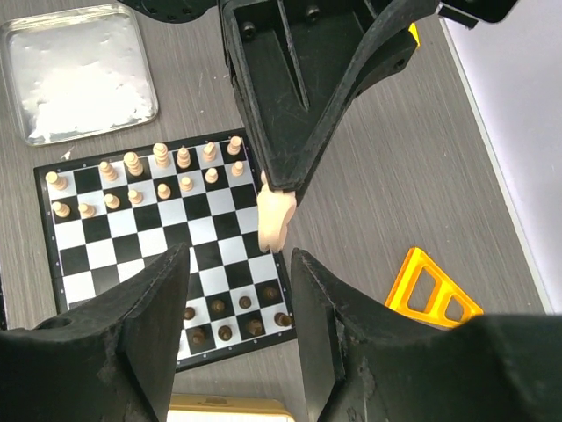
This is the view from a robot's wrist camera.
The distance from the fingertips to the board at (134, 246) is 34.7cm.
